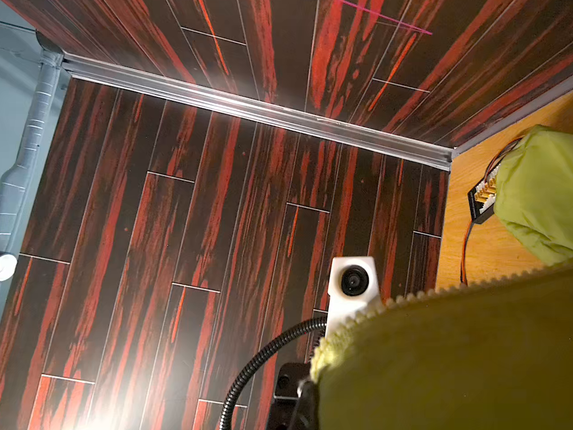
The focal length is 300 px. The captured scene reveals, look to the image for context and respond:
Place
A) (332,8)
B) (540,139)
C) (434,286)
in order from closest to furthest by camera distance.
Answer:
(540,139) → (332,8) → (434,286)

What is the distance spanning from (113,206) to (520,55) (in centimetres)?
84.2

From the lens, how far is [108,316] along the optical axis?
2.387 ft

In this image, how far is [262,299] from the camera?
2.405ft

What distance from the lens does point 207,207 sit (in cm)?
76.0

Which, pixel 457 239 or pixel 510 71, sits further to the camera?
pixel 457 239

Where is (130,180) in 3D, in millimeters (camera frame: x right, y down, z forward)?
(-365, -74, 767)

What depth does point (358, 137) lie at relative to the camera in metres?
0.77

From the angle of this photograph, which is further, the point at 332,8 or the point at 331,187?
the point at 331,187

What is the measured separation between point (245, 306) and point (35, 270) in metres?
0.47

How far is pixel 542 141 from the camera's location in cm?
34.4

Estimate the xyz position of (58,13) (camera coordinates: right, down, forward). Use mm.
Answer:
(-404, -337, 601)

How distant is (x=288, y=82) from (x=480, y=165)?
0.42 m

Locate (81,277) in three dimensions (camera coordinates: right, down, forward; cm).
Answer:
(-46.2, 13.6, 73.9)

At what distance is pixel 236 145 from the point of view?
0.78 meters

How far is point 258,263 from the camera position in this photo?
2.440 ft

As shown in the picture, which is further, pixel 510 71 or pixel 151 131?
pixel 151 131

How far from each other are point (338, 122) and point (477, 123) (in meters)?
0.31

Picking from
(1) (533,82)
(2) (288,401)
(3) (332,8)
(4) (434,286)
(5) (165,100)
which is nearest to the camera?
(2) (288,401)

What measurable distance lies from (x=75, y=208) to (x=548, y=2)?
92.4 centimetres

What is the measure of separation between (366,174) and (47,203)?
0.76 metres

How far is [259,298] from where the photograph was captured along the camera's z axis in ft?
2.41

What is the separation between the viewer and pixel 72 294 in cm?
73.4
